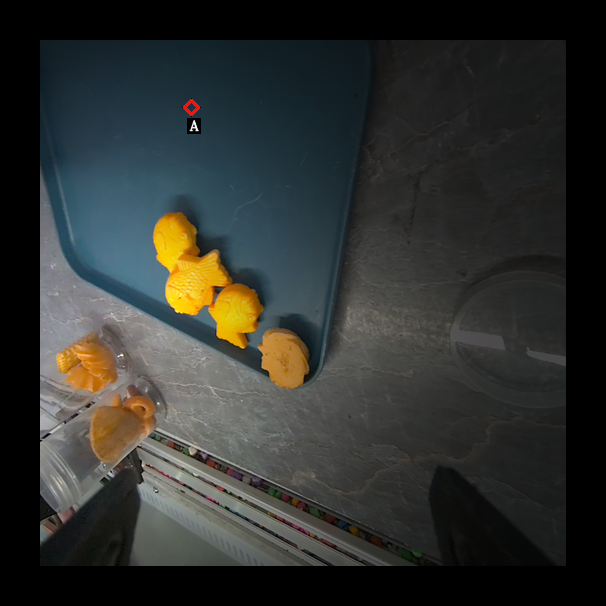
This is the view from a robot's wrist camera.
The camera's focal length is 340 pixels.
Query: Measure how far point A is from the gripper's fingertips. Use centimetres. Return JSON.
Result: {"result_cm": 21.8}
